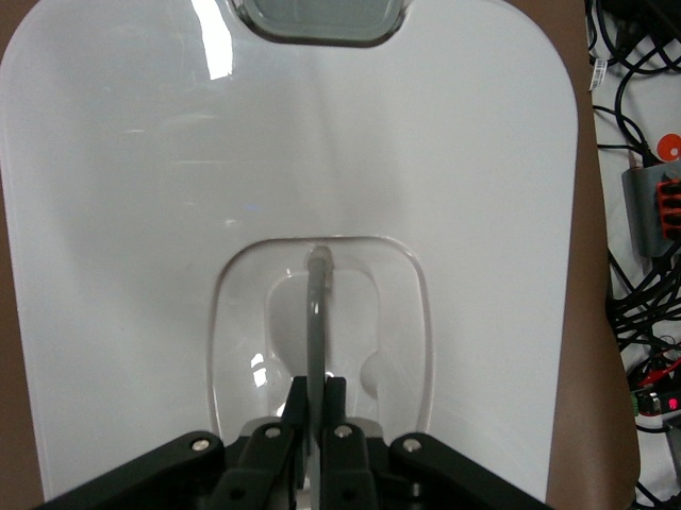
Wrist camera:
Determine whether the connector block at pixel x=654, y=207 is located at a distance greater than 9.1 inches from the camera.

yes

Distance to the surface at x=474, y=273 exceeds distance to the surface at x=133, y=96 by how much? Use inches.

1.3 inches

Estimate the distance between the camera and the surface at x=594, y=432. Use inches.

17.9 inches

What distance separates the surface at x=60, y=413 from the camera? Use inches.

6.1 inches

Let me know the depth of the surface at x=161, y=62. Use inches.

5.6 inches

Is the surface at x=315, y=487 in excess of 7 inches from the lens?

no

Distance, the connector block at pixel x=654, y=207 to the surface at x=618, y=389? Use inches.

7.9 inches

